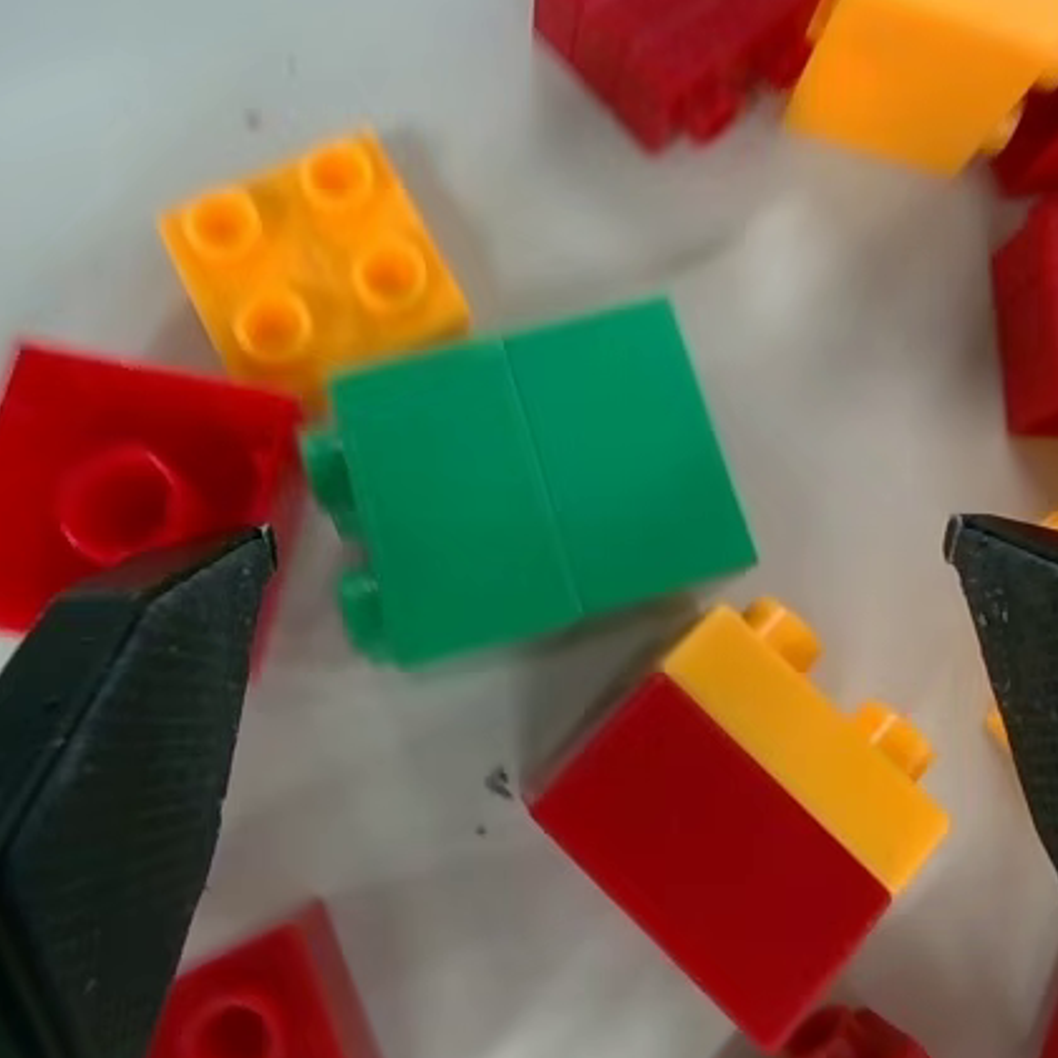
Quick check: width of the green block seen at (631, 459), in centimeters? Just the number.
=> 2.0
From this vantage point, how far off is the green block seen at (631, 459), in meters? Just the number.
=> 0.111
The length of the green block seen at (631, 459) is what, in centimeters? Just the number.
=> 3.3
